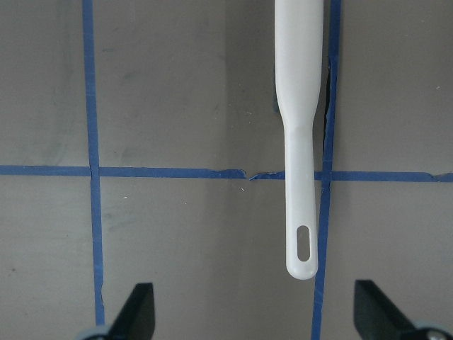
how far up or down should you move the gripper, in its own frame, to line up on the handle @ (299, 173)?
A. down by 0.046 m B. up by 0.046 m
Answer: B. up by 0.046 m
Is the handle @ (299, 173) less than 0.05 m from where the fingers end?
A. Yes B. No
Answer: B. No
